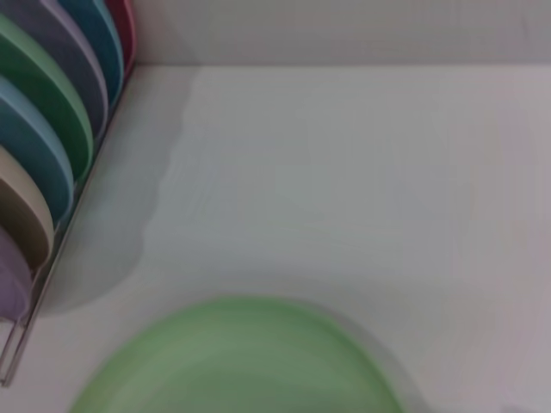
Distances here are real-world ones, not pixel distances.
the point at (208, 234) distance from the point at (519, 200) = 0.195 meters.
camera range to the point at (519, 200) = 0.304 meters.
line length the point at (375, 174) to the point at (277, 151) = 0.077 meters.
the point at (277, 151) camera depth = 0.380 meters.
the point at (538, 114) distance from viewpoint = 0.337 meters.
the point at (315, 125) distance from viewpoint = 0.384 meters.
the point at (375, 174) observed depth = 0.343 meters.
